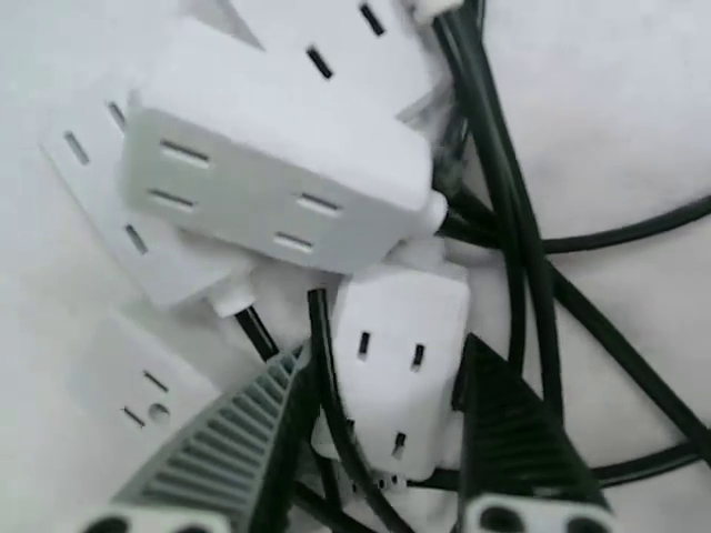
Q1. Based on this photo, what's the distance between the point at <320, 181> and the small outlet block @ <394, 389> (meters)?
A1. 0.051 m

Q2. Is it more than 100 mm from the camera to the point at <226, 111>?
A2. no

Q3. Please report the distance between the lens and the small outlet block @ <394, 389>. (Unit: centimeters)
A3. 10.9 cm

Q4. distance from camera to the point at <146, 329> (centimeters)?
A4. 11.2 cm

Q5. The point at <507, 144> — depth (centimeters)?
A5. 8.9 cm

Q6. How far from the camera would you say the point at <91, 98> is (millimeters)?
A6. 98 mm

